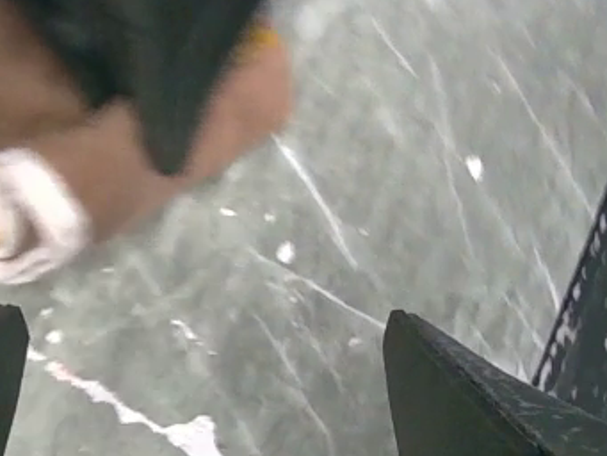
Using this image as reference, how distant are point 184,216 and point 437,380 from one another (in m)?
0.188

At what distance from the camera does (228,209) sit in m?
0.299

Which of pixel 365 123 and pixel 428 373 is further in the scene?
pixel 365 123

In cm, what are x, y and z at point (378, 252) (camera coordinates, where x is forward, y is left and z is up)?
(32.9, -3.1, -1.0)

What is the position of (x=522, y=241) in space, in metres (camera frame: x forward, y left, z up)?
(0.368, -0.101, -0.006)

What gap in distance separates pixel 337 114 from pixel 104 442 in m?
0.163

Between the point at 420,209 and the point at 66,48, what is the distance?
0.178m

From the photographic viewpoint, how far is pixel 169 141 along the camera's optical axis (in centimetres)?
23.6

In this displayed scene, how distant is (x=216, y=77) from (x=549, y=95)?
21.3cm

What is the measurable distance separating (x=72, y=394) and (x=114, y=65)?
0.117m

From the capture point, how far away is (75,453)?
258 mm

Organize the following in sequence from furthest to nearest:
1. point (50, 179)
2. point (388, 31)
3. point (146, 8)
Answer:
point (388, 31) → point (50, 179) → point (146, 8)

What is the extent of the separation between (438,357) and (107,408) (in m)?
0.179

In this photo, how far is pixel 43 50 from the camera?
0.854 ft

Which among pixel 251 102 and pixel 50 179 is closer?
pixel 50 179

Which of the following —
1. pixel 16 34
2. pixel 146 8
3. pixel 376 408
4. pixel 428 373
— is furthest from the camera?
pixel 376 408

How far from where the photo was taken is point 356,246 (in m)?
0.324

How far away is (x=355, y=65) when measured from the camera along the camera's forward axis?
33.8 cm

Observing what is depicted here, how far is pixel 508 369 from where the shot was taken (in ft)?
1.157

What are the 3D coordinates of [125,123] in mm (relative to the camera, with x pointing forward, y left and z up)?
(240, 57, 33)

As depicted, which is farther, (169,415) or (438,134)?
(438,134)

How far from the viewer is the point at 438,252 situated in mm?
344

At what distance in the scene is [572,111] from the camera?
396mm
